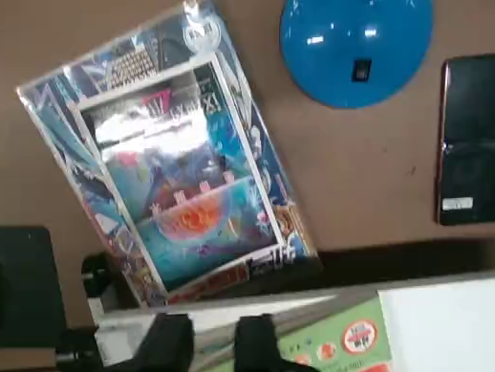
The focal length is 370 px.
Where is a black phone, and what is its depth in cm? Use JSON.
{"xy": [484, 86], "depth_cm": 35.1}
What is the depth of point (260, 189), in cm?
38.2
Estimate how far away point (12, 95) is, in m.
0.37
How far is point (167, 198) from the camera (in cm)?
36.7
